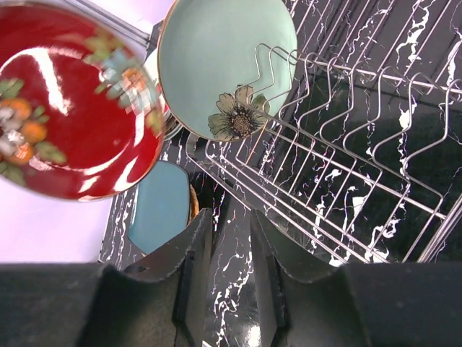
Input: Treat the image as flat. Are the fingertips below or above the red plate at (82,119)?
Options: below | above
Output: below
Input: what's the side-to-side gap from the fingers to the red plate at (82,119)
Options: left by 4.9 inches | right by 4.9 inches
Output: left by 4.9 inches
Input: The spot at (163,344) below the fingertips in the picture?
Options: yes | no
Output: yes
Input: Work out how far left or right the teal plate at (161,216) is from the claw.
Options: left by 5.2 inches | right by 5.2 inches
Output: left by 5.2 inches
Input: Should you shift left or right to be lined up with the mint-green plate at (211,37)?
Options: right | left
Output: left
